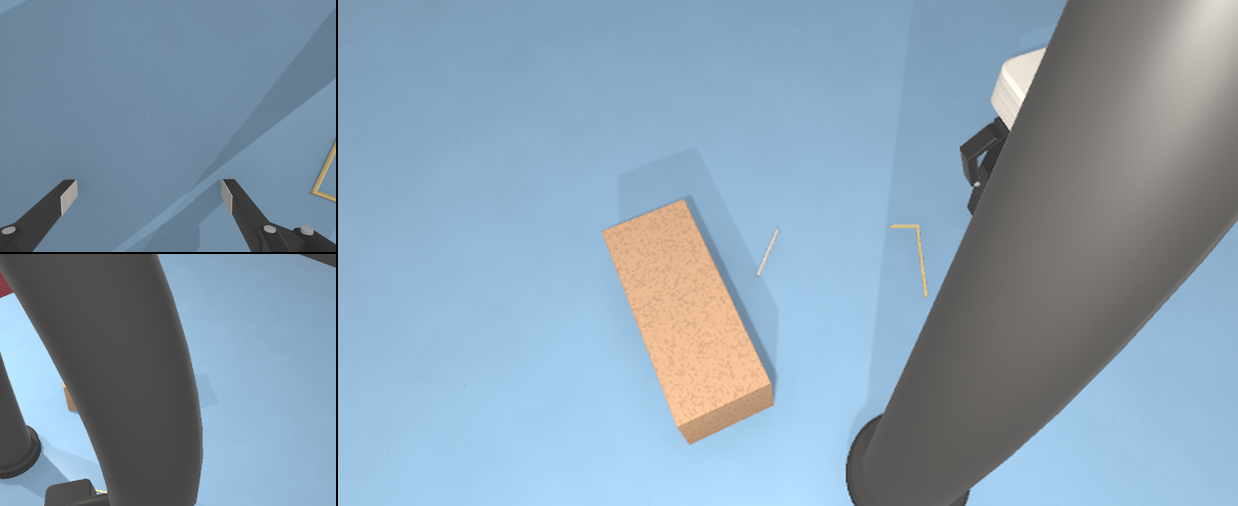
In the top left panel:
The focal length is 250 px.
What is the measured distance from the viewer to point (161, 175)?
0.539ft

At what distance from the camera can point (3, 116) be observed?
0.159 meters

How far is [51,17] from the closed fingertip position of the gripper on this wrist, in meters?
0.119

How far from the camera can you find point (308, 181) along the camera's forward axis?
0.164 m

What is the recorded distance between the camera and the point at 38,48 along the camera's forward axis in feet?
0.500

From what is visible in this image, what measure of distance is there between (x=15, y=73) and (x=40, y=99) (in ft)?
0.071

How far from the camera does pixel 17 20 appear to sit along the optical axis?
0.150 meters

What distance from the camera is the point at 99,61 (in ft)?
0.503

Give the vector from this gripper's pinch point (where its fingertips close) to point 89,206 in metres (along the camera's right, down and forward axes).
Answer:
(-0.040, 0.014, 0.006)

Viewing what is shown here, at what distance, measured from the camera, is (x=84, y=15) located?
14.9 cm

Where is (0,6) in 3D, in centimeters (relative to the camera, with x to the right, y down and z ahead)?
(-9.8, -7.0, 14.9)

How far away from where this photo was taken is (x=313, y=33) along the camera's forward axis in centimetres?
15.0

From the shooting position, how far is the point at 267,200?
0.166 m

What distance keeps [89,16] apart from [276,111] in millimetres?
126

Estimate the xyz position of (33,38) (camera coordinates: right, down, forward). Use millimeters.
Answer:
(-80, -52, 152)

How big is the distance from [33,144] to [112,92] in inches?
2.41

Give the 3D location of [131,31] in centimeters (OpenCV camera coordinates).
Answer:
(-2.2, -5.6, 15.1)

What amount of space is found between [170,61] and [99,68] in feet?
0.143

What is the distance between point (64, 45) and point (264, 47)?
4.70 inches

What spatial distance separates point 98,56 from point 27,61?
4.3 centimetres
